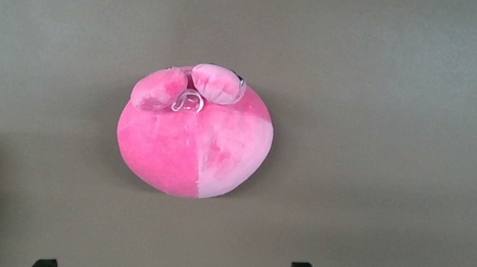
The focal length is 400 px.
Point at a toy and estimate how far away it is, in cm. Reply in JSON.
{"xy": [194, 132], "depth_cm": 41.9}
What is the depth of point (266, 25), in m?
0.54
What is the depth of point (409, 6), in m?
0.54
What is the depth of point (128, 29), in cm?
54.6
